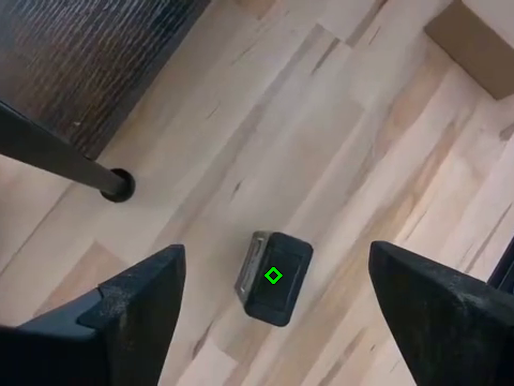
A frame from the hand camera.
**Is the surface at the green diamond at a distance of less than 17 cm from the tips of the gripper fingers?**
yes

